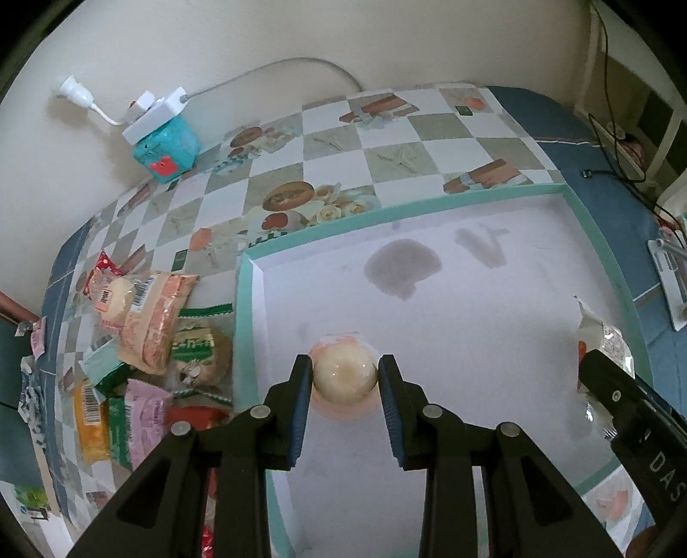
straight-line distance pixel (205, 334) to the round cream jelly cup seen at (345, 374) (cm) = 12.2
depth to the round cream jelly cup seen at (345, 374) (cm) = 11.4
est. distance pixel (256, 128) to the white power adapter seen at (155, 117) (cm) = 15.6
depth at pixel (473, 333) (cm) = 16.1
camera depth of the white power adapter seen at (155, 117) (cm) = 22.7
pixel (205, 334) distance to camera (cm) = 17.7
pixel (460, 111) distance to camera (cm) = 25.9
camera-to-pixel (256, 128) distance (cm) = 32.1
